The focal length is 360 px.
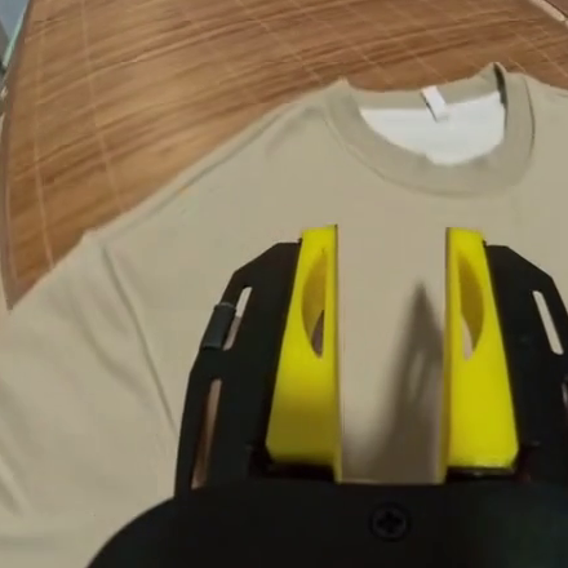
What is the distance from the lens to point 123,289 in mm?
242

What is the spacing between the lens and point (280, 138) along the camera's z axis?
0.28 meters

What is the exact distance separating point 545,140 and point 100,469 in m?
0.45

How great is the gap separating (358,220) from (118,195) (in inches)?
7.62

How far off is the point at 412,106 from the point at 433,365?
0.773 feet

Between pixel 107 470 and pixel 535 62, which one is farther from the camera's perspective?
pixel 535 62

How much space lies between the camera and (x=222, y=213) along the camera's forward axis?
26.0 centimetres

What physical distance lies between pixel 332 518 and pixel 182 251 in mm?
222

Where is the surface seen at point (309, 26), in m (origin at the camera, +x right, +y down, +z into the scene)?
(0.013, -0.304, 0.370)

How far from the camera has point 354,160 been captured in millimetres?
271

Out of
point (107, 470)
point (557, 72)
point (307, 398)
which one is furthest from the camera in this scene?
point (557, 72)

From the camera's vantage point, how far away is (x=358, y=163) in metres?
0.27

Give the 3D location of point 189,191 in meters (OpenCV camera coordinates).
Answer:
(-0.073, -0.067, 0.270)

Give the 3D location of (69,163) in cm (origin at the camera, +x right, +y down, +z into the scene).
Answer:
(-20.5, -10.1, 30.5)

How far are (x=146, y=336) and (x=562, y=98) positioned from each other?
1.520 ft

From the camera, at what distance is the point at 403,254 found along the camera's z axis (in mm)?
242

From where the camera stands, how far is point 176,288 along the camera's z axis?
24.2cm

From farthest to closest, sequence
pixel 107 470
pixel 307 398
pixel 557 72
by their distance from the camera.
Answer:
pixel 557 72, pixel 107 470, pixel 307 398

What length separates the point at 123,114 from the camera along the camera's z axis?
0.33 meters

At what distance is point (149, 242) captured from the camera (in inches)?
10.10

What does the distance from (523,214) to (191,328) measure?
0.26 metres

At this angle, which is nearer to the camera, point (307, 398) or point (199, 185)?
point (307, 398)

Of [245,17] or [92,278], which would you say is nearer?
[92,278]
